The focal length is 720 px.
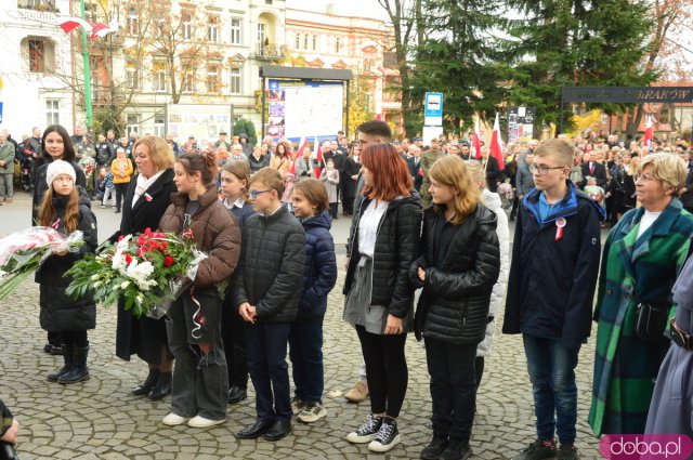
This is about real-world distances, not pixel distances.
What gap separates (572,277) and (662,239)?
1.80ft

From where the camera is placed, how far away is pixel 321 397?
5.16m

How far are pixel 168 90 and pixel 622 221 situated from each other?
54.7 meters

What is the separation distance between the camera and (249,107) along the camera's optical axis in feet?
211

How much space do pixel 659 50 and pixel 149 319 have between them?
38779 millimetres

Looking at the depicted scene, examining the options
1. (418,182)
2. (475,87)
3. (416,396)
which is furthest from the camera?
(475,87)

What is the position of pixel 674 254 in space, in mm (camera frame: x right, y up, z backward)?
(1735, -132, -3814)

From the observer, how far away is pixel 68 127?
148ft

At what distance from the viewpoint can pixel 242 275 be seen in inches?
188

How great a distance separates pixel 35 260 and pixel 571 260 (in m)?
3.64

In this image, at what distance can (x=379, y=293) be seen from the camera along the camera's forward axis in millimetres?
4398

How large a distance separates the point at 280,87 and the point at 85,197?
16.5 meters

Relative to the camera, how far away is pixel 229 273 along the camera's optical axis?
467cm

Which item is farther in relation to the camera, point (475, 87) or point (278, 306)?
point (475, 87)

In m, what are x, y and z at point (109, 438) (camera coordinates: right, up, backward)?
(-1.53, -1.35, -4.67)

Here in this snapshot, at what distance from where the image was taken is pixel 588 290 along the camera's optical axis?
414cm

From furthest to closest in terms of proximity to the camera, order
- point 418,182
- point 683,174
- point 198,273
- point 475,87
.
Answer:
1. point 475,87
2. point 418,182
3. point 198,273
4. point 683,174

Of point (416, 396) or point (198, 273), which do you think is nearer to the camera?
point (198, 273)

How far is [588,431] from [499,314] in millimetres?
3253

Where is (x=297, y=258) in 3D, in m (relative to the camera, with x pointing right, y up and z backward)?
(-0.32, -0.18, -4.62)

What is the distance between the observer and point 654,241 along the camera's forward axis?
386 centimetres

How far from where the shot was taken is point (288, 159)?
57.5 ft
